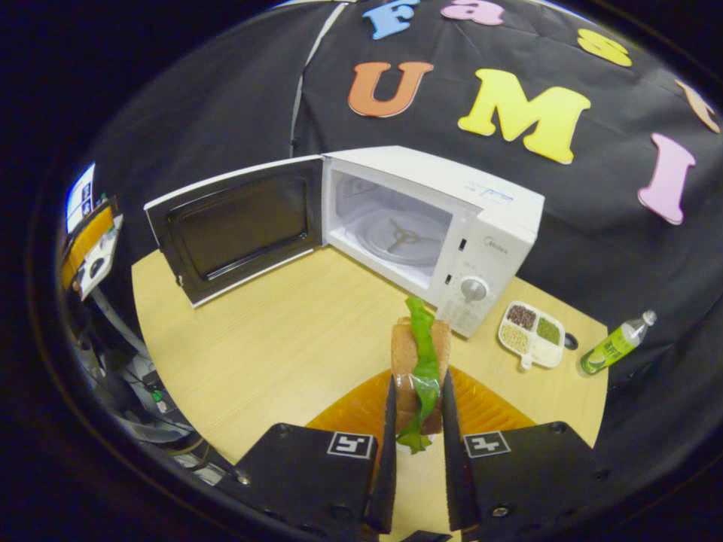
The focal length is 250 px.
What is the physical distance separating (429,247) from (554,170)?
0.441 meters

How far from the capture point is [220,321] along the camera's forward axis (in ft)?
1.287

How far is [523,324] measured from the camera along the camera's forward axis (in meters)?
0.410

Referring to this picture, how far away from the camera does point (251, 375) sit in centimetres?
31.7

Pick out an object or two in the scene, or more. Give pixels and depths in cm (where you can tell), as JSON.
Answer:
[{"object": "wooden table", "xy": [266, 338], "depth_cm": 37.6}, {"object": "glass turntable", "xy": [398, 241]}, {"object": "oven door", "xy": [232, 218], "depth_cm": 39.3}, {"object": "green bottle", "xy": [617, 344]}, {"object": "white microwave oven", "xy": [454, 218], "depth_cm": 32.7}]

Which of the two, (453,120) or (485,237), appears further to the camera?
(453,120)

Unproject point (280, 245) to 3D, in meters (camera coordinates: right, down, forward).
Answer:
(-0.179, -0.064, 0.508)

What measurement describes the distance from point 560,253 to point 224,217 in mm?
835

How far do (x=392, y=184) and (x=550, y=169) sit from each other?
48.4 cm

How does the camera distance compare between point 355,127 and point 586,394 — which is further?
point 355,127

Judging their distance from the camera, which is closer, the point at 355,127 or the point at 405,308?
the point at 405,308

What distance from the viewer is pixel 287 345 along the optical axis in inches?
14.53

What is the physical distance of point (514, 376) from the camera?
319 millimetres

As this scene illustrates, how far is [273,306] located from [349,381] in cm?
21.3

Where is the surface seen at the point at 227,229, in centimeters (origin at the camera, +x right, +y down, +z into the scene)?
(-25.6, -8.6, 40.0)

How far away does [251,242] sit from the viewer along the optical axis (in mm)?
458

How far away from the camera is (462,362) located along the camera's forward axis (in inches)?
13.77

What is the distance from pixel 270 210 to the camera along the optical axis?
1.454 ft
